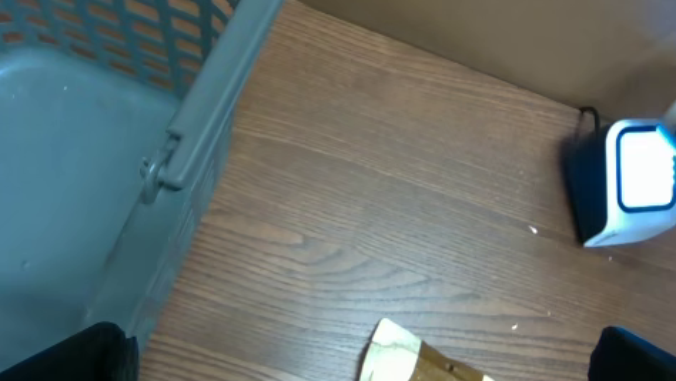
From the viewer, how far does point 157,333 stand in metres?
0.407

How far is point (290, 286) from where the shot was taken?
43.7 centimetres

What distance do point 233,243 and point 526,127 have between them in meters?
0.354

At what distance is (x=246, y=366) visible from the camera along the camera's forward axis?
0.410m

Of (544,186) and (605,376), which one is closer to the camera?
(605,376)

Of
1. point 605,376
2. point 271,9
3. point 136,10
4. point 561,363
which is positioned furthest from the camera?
point 561,363

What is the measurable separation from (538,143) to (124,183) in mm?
441

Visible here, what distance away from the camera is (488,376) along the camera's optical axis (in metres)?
0.441

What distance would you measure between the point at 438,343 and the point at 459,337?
0.075ft

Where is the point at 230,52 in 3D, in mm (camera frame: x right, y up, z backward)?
(-44, 57, -191)

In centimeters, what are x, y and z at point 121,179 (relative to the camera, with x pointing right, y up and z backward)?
(-19.4, 1.0, -42.2)

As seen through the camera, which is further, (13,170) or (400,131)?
(400,131)

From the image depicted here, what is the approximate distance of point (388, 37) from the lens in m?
0.538

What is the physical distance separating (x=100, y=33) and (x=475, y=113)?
0.383 meters

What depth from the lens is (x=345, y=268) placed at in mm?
450

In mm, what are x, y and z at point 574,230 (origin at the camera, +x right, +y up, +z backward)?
(262, -44, -503)

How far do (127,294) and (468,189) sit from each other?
1.259 ft

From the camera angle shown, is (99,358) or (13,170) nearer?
(99,358)

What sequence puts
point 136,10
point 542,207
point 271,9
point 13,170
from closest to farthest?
point 271,9 → point 136,10 → point 13,170 → point 542,207

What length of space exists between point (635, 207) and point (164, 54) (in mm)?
464

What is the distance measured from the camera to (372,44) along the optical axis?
53.1cm

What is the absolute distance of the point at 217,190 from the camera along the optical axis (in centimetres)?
45.2

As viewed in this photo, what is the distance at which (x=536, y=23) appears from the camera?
18.18 inches
